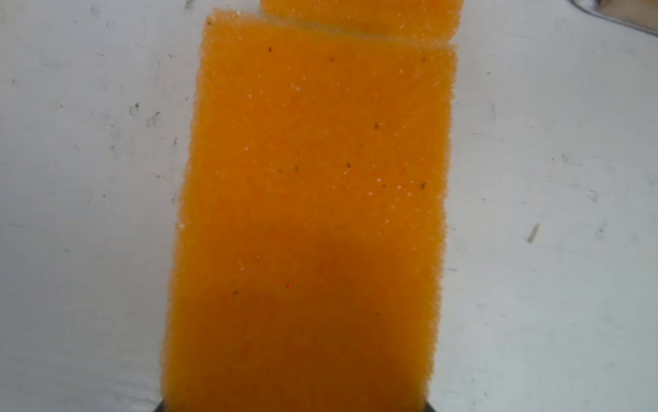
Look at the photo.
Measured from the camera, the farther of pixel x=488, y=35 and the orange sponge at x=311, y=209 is pixel x=488, y=35.
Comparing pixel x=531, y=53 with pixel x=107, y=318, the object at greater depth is pixel x=531, y=53.
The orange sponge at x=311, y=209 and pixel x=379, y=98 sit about 34 mm from each other.
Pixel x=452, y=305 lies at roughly 131 mm from the camera.
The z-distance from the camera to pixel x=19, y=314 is 101 mm.
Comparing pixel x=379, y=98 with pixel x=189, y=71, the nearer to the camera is pixel x=379, y=98.
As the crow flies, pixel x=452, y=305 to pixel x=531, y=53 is 101 mm.
